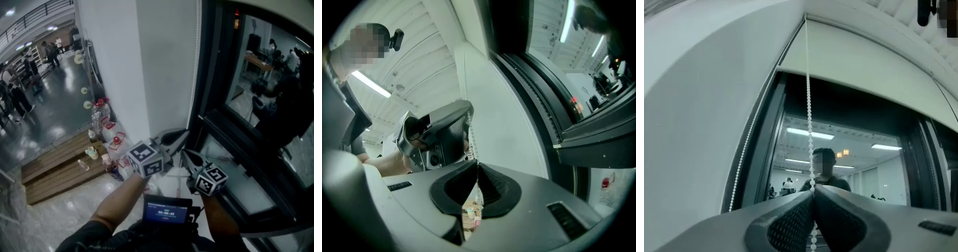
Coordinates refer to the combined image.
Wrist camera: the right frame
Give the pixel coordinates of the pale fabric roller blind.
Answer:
(874, 66)

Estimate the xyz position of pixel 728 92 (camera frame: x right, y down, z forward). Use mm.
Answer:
(-142, -64, 209)

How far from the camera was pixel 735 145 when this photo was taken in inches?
10.71

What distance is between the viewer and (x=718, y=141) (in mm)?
203

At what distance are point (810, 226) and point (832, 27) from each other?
48.54 inches

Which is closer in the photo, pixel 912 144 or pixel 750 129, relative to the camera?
pixel 750 129

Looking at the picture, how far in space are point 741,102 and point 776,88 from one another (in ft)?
0.650

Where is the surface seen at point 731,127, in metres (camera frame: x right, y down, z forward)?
(-0.155, 0.002, 0.248)

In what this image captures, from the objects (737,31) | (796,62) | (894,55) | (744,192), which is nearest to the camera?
(737,31)

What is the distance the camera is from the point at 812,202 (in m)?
0.093

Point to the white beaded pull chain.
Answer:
(808, 101)

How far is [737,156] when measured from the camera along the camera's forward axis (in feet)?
0.895

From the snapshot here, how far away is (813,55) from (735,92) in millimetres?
420

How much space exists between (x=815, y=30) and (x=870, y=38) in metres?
0.593

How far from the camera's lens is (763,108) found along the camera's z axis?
36.3 centimetres

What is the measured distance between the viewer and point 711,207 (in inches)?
6.82

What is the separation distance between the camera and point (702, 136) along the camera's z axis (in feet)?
0.510

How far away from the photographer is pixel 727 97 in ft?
0.690

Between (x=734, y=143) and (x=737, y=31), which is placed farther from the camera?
(x=734, y=143)
